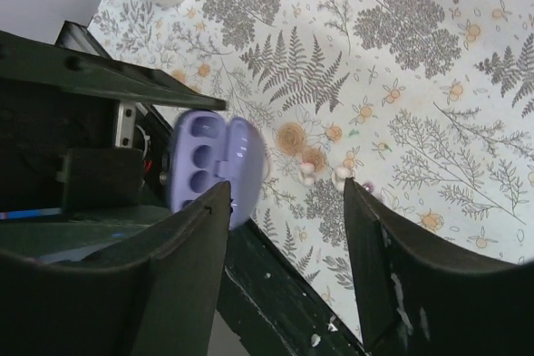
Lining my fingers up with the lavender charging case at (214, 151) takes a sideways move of 4 centimeters left.
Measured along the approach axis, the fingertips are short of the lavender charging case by 4 centimeters.
